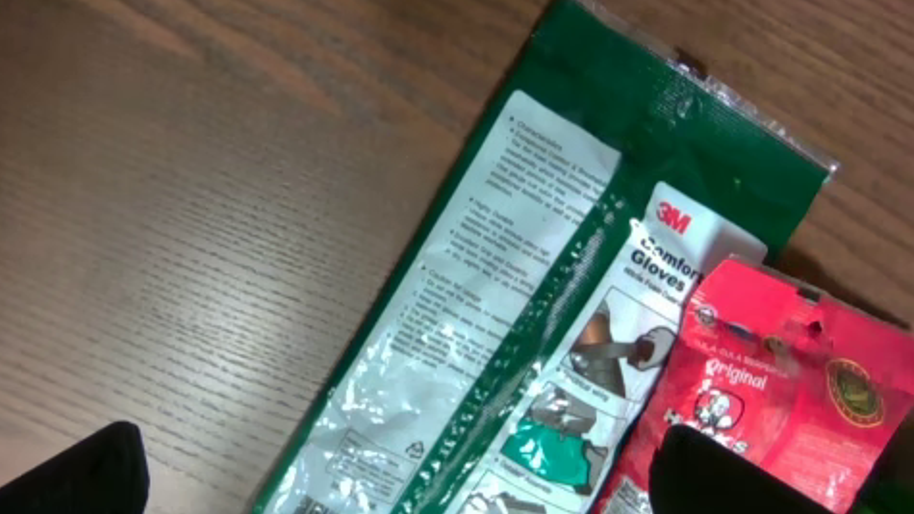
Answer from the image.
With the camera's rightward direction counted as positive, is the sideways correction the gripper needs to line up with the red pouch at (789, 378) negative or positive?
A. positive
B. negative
A
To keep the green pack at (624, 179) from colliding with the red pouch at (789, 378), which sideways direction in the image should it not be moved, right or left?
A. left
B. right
B
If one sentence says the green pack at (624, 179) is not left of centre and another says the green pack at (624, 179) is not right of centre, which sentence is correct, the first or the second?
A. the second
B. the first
B
